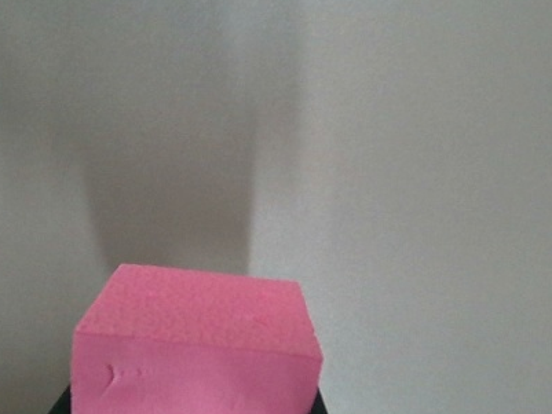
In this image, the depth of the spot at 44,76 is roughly 8.8in.
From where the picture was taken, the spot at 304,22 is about 9.2in away.
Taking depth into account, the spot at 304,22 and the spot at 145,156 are 3.6in apart.
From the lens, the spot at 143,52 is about 8.9in away.
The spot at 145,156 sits 9.2in from the camera.
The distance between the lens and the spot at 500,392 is 10.8in.
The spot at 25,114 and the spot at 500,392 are 10.4in apart.
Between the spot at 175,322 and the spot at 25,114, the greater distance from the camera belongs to the spot at 25,114.
